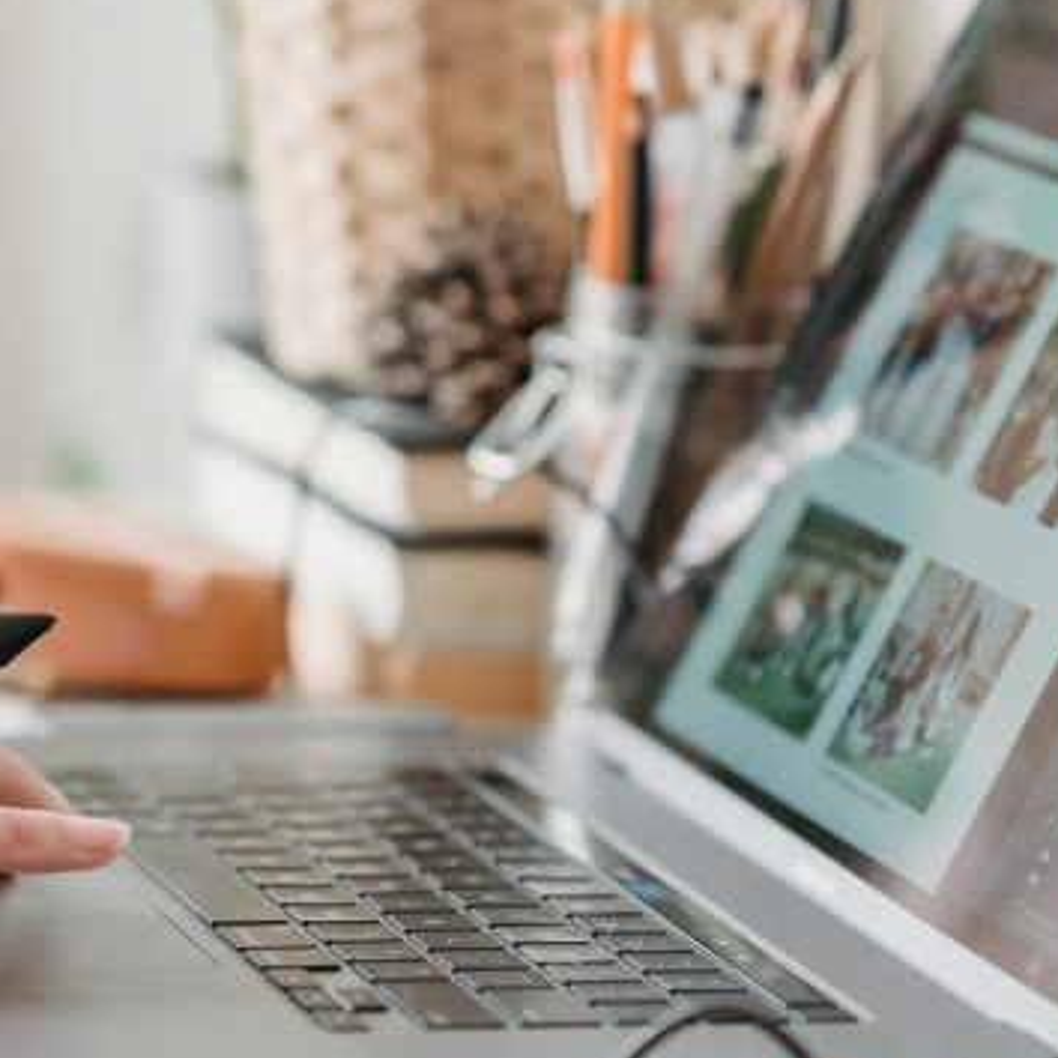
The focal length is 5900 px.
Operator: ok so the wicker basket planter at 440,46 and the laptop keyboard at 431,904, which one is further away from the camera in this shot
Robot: wicker basket planter
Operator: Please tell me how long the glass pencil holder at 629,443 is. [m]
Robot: 0.099
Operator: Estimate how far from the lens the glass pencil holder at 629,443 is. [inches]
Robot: 57.0
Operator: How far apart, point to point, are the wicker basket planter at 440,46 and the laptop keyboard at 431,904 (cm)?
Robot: 34.0
